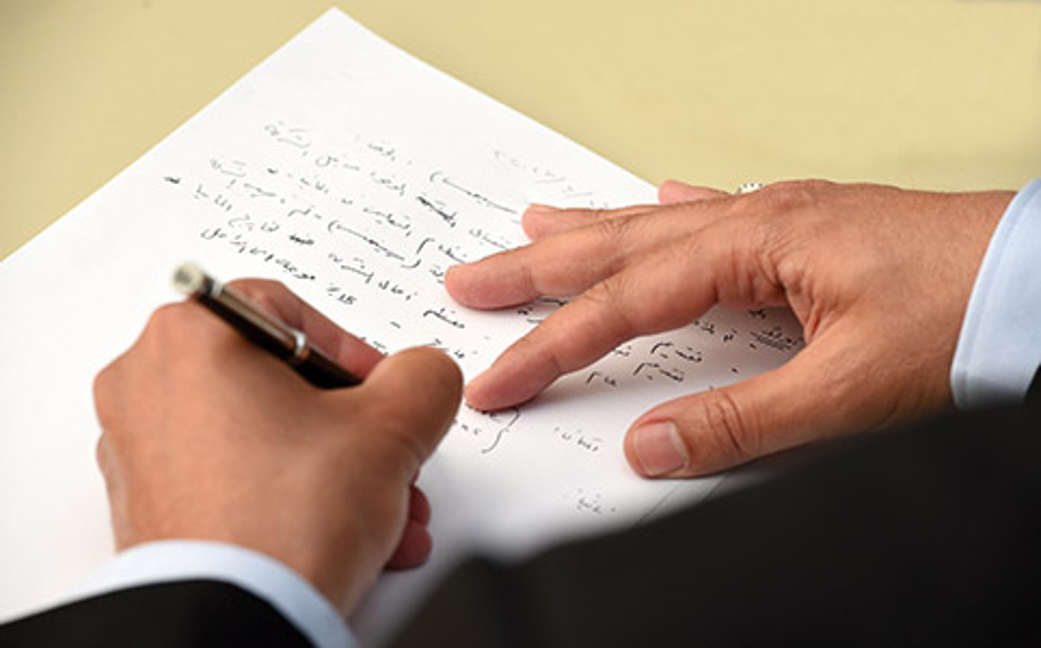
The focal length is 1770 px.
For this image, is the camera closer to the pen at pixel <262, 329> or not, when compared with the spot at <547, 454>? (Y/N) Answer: Y
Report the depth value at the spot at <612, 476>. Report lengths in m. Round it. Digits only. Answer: 0.73
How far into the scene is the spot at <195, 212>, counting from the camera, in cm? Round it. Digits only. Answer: 81
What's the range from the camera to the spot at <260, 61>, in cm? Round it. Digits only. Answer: 90
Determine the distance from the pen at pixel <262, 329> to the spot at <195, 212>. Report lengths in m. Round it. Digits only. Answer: 0.19
